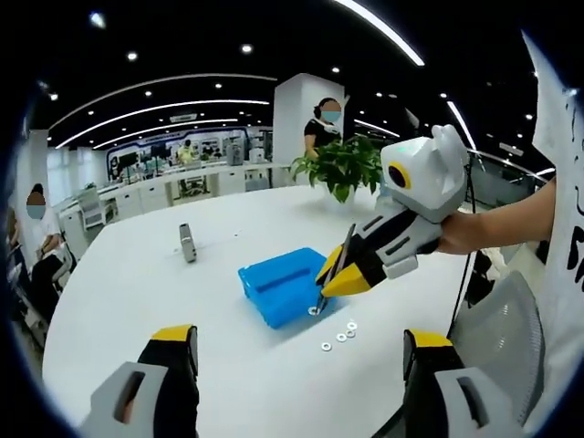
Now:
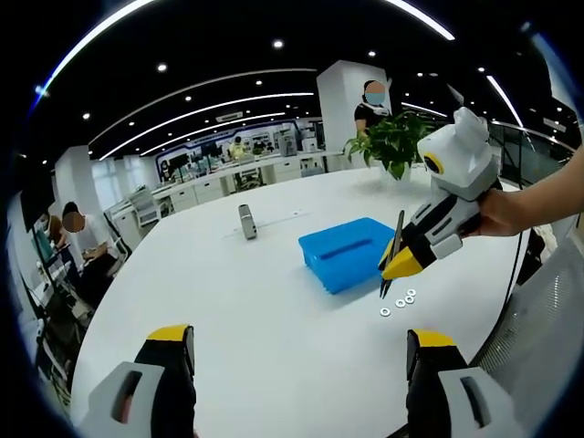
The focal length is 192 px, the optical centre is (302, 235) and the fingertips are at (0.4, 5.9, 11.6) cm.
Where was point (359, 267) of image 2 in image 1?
[299, 299]
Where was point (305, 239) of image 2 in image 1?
[244, 271]
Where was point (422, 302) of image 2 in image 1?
[363, 336]
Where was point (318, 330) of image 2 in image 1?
[262, 366]
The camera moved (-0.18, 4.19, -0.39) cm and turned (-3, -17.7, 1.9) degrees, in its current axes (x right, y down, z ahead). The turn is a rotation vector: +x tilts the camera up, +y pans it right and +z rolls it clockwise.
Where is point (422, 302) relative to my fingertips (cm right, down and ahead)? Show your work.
In image 1: (363, 336)
Lens distortion: too large to triangulate
Estimated depth ≈ 24.0 cm
Right of the camera ≈ 18.3 cm
Down from the camera ≈ 10.2 cm
Offset = (right, down, depth) − fingertips = (18.3, 10.2, 24.0) − (0.4, 5.9, 11.6) = (17.9, 4.3, 12.4) cm
Is that point where the fingertips would close? no
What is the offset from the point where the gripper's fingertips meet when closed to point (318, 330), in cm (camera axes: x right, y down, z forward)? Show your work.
In image 1: (262, 366)
Lens distortion: too large to triangulate
Estimated depth ≈ 23.8 cm
Right of the camera ≈ 2.3 cm
Down from the camera ≈ 12.9 cm
Offset = (right, down, depth) − fingertips = (2.3, 12.9, 23.8) − (0.4, 5.9, 11.6) = (1.9, 7.0, 12.2) cm
Is that point where the fingertips would close? no
